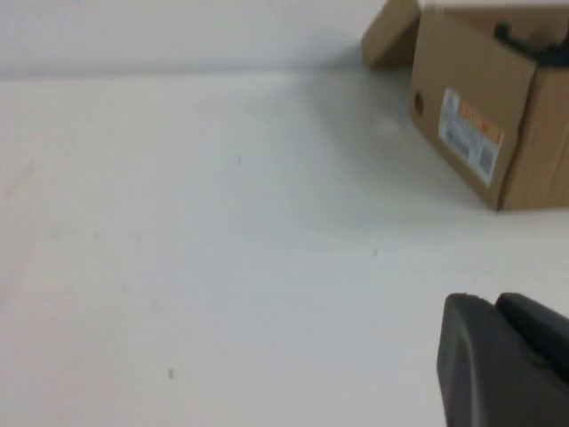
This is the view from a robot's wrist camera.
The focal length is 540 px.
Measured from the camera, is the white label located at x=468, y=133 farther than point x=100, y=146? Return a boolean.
False
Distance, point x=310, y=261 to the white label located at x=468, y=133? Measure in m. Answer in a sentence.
Going straight from point x=310, y=261 to the white label located at x=468, y=133 covers 0.192 m.
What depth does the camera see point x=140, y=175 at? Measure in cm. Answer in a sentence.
The z-distance from the camera to point x=140, y=175 is 48.3 cm.
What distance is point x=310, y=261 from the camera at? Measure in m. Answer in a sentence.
Point x=310, y=261 has a depth from the camera of 0.377 m.
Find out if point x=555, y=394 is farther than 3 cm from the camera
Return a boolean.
True
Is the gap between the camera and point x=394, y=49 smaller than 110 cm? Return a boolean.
True
